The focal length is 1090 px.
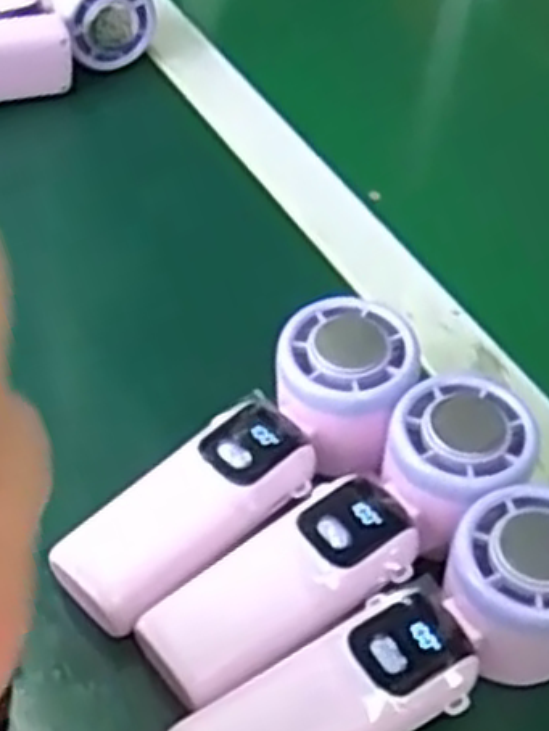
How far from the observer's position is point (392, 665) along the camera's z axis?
0.36 meters

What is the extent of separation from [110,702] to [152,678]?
0.02 meters

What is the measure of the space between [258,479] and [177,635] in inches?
2.70

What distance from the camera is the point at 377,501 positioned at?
40.5 cm

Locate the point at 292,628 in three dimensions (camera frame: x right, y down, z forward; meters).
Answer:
(0.006, 0.093, 0.377)

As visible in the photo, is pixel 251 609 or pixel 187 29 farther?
pixel 187 29

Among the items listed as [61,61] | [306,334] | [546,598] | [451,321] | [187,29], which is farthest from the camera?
[187,29]

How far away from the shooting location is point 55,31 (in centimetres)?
61.7

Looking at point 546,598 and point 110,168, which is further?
point 110,168

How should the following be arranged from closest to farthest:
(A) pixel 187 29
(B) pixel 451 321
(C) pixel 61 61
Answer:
(B) pixel 451 321 < (C) pixel 61 61 < (A) pixel 187 29

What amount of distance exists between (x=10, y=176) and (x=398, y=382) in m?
0.30

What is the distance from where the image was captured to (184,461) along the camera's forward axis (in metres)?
0.42

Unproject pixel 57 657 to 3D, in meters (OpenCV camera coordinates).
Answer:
(-0.080, 0.107, 0.391)

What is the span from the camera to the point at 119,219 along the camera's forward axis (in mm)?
633

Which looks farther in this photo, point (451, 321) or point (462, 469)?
point (451, 321)

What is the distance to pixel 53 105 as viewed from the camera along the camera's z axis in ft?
2.08

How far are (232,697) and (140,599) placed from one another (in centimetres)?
5.1

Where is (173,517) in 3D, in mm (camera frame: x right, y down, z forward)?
(-38, 57, 402)

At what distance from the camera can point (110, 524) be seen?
0.40 meters

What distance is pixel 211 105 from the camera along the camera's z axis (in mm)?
642

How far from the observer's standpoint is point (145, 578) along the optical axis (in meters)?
0.39

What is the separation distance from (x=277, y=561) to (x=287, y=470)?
1.64 inches

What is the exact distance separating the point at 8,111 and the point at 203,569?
13.59 inches
